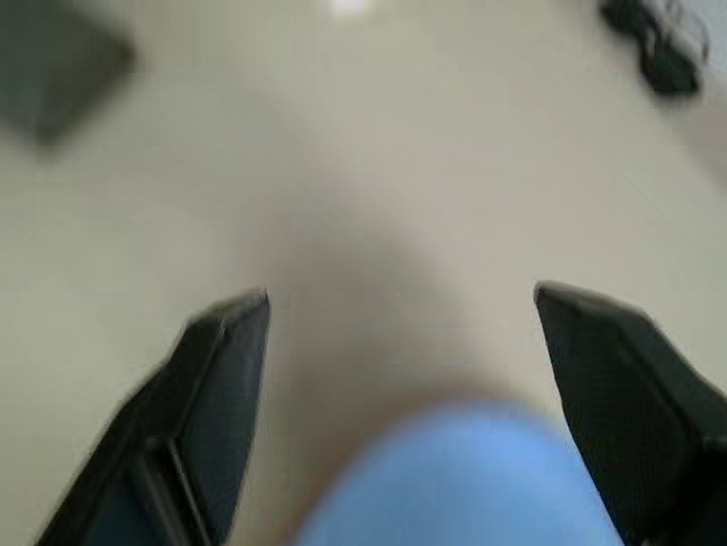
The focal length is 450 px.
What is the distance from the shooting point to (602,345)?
7.2 centimetres

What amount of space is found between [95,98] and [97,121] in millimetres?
12

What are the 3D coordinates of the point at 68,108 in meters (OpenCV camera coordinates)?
(-0.120, -0.068, 0.183)

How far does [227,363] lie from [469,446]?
5.64 inches

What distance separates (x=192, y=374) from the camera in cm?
6.4

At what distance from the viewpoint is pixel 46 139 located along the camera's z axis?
0.571 feet

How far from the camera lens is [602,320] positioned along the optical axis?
0.241 ft

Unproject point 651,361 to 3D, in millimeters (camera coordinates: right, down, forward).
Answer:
(42, 13, 64)

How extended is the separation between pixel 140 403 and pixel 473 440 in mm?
154

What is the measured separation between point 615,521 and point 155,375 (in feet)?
0.249

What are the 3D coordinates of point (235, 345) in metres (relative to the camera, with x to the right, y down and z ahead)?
(-0.021, 0.012, 0.075)

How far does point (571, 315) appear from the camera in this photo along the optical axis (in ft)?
0.275

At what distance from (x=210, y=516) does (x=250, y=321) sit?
0.109 ft

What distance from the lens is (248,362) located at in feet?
0.273

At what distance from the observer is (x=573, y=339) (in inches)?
3.30

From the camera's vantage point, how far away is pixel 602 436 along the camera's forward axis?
0.074m

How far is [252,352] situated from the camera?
86mm
